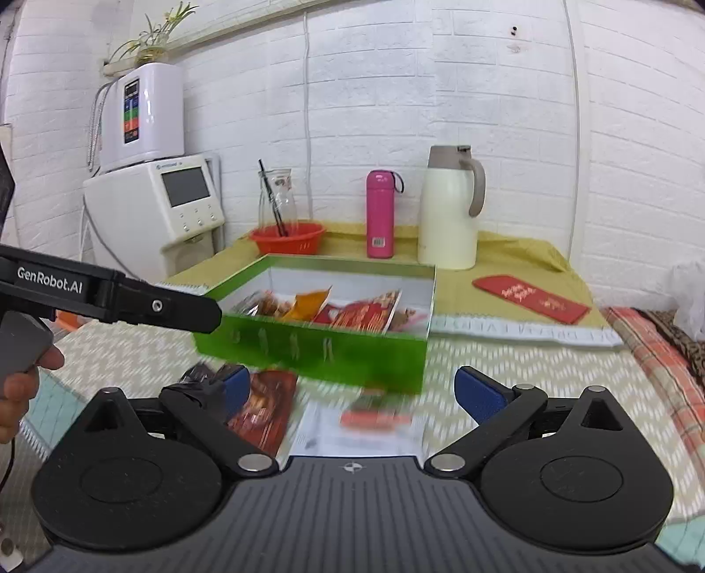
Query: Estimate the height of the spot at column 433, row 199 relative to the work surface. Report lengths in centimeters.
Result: 13.7 cm.
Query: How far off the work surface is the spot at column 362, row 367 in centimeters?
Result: 2.9 cm.
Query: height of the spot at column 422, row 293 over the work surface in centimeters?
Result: 2.5 cm.
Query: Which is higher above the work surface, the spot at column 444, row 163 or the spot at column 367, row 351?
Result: The spot at column 444, row 163.
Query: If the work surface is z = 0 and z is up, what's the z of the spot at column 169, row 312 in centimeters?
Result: 15.8 cm.
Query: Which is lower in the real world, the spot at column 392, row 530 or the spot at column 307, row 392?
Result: The spot at column 307, row 392.
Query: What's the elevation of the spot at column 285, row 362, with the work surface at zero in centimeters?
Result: 1.9 cm.
